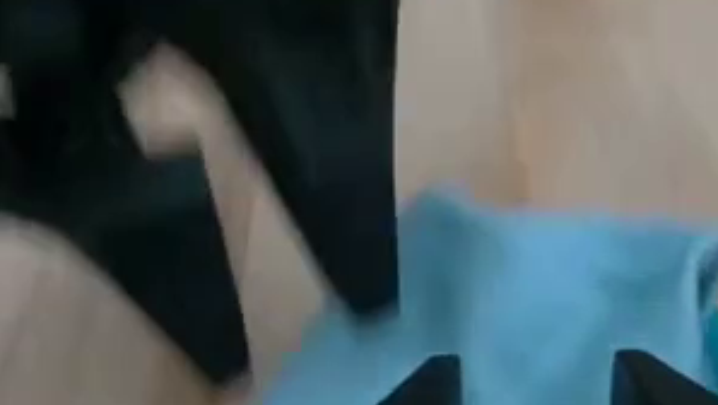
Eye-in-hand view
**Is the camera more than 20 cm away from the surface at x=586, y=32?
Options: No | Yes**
Yes

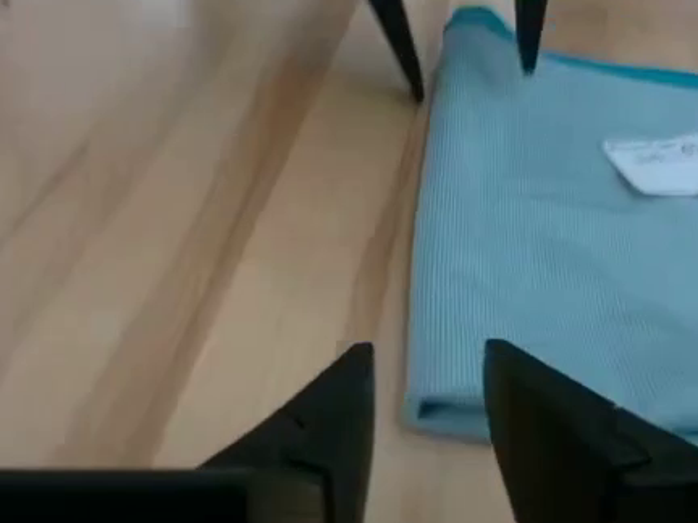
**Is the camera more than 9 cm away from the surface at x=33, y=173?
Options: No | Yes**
Yes

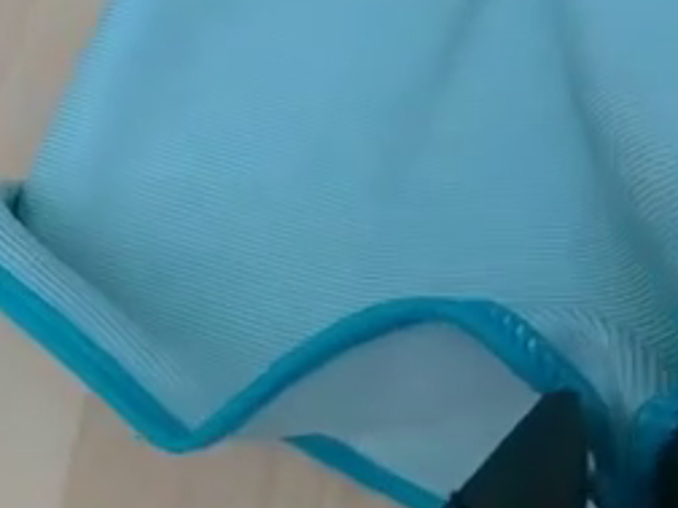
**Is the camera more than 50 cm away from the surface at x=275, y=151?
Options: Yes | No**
No

